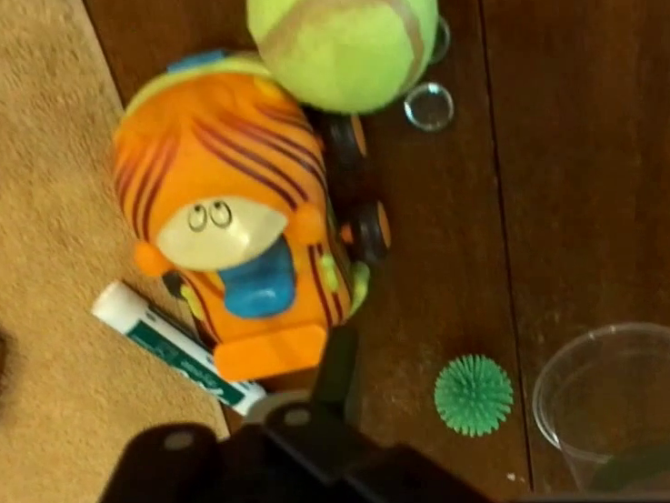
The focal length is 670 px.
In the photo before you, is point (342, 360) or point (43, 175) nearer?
point (342, 360)

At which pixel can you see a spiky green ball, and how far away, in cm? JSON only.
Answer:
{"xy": [474, 394], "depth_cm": 31.9}

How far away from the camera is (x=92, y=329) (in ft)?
1.10

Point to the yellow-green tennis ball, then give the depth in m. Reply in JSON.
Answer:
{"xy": [342, 23], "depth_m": 0.196}

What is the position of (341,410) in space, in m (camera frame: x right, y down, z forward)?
(0.001, 0.030, 0.127)

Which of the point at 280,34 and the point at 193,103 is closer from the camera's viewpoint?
the point at 280,34

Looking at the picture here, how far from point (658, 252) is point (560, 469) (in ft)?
0.48

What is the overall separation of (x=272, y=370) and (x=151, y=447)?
0.529 ft

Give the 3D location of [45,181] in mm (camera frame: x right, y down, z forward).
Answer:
(-119, -29, 296)

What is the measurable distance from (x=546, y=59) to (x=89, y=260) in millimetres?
218

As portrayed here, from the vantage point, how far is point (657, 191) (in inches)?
11.05

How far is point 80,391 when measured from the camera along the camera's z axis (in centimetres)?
35.7

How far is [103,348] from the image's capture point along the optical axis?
1.121 ft

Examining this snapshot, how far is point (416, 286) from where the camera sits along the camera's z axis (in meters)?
0.32

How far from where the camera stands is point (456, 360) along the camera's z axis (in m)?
0.32

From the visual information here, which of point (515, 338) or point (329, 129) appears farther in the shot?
point (515, 338)

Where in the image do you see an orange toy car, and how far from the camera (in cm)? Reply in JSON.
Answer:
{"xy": [213, 159], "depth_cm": 23.2}

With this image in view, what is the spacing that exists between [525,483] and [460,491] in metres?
0.32

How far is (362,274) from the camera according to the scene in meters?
0.29

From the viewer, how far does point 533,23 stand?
9.91 inches
